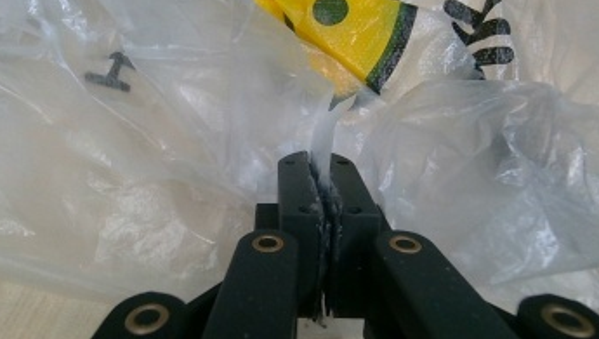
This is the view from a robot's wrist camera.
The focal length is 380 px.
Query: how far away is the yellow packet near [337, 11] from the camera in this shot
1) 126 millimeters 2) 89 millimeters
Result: 1) 126 millimeters
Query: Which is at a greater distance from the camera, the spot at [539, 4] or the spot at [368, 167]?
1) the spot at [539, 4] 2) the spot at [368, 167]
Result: 1) the spot at [539, 4]
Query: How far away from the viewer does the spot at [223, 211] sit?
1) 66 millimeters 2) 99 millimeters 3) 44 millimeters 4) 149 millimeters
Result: 2) 99 millimeters
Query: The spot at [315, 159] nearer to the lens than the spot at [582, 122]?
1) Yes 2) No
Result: 1) Yes
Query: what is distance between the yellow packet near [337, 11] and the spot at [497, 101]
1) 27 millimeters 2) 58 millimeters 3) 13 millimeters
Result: 2) 58 millimeters
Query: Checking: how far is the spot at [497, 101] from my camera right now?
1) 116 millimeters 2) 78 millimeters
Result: 1) 116 millimeters
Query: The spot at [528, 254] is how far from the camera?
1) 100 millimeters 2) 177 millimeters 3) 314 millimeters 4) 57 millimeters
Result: 1) 100 millimeters
